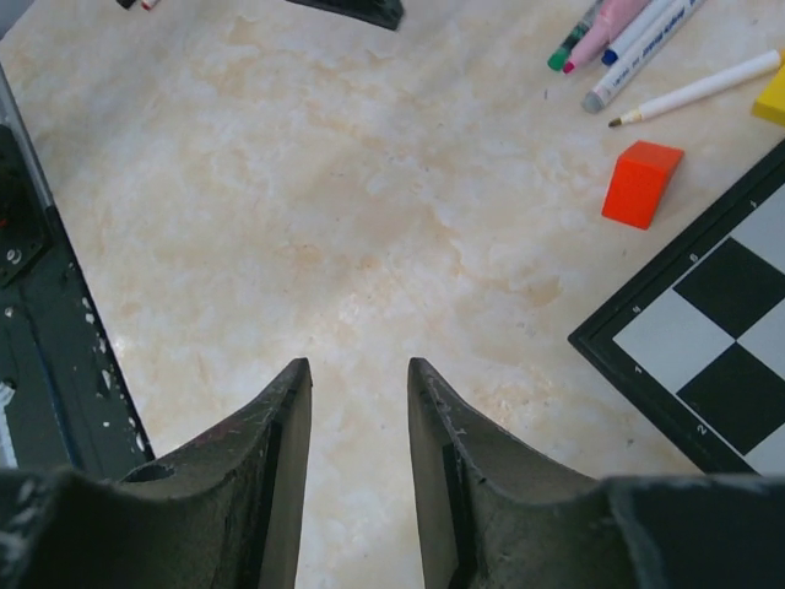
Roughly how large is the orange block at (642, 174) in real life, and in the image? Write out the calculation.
Real size ≈ 4.6 cm
Opposite edges: (620, 221), (657, 143)
Apparent size = √((657 - 620)² + (221 - 143)²) = 86 px
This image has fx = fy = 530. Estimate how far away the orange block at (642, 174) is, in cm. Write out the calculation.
Distance from the camera = focal length × real size / apparent size = 530 × 4.6 / 86 = 28.3 cm
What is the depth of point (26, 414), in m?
0.437
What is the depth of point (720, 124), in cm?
27.9
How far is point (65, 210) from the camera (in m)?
0.499
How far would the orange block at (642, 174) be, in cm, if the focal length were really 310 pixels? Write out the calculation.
Distance from the camera = focal length × real size / apparent size = 310 × 4.6 / 86 = 16.6 cm
